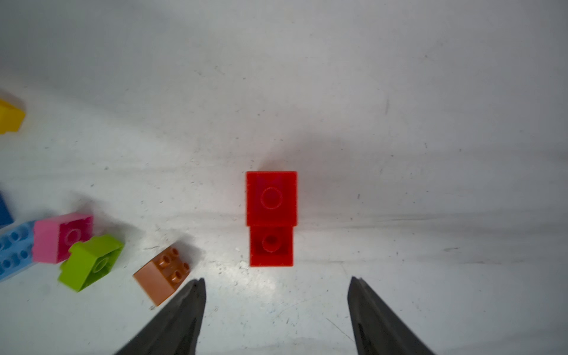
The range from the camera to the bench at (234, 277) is 0.19 m.
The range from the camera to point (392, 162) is 0.20 m.
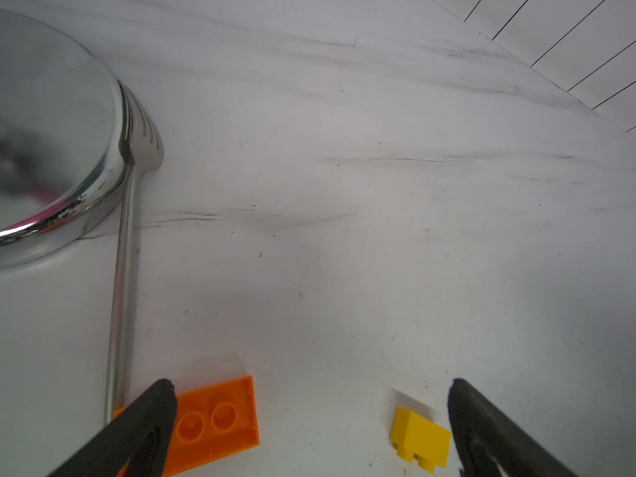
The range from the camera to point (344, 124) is 0.24 m.
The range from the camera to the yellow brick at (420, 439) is 0.16 m.
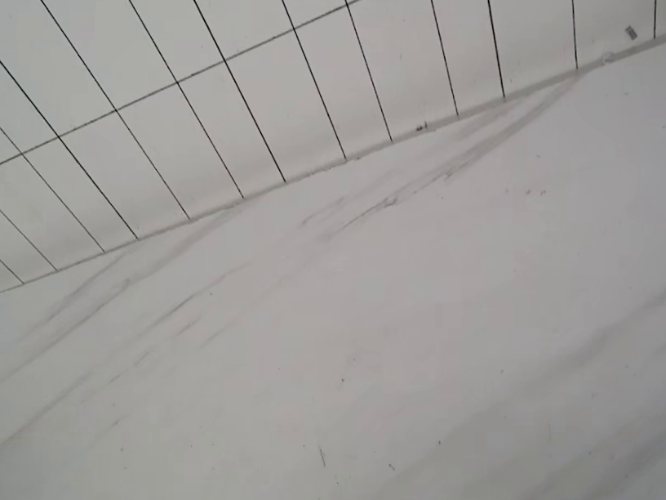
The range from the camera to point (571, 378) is 0.35 m.
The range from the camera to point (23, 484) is 0.47 m.
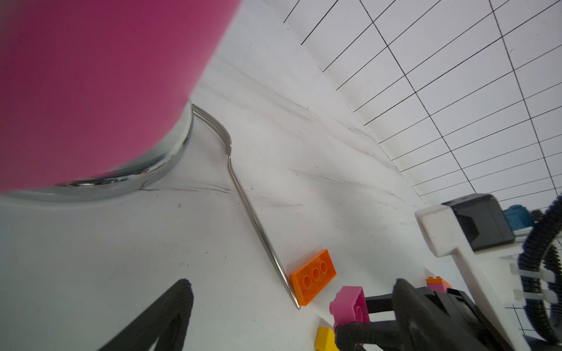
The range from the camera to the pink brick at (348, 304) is 0.16 m.
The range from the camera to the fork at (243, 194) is 0.21 m.
